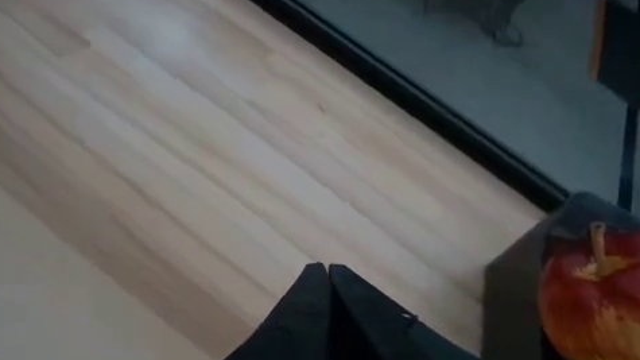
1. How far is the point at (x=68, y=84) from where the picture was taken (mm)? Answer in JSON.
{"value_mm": 282}
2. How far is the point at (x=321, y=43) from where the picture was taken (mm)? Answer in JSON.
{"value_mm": 405}
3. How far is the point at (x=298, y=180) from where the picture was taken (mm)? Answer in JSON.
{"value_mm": 310}
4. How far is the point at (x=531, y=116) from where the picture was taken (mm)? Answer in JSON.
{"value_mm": 2148}
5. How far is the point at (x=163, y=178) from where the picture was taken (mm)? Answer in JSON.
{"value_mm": 269}
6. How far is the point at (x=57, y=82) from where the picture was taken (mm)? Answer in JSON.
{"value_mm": 279}
